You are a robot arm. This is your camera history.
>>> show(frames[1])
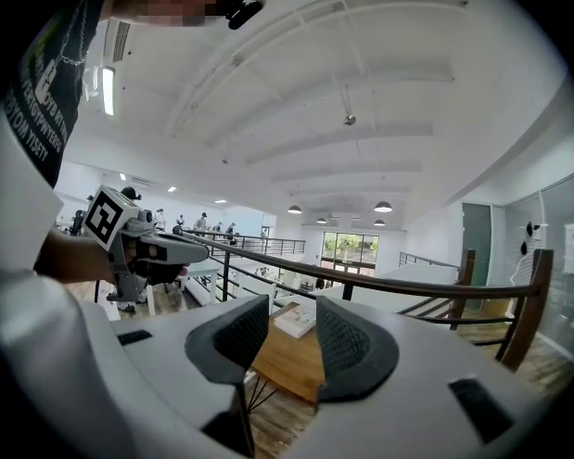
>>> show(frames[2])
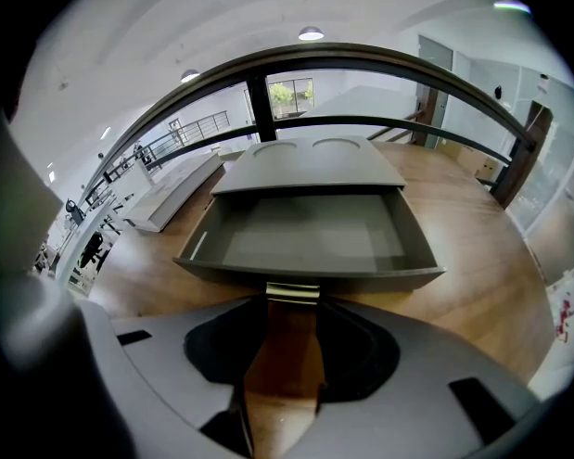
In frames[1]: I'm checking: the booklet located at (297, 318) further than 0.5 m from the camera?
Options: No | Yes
Yes
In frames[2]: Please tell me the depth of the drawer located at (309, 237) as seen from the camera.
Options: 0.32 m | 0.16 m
0.16 m
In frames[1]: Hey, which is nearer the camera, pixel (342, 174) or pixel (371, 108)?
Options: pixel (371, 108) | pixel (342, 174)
pixel (371, 108)
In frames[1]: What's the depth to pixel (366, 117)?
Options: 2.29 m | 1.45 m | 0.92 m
2.29 m
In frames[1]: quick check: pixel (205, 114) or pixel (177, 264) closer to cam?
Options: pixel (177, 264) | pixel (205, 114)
pixel (177, 264)
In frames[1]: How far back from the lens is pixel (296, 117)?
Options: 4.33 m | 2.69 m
2.69 m
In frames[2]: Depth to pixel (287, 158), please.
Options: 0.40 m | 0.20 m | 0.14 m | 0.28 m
0.20 m
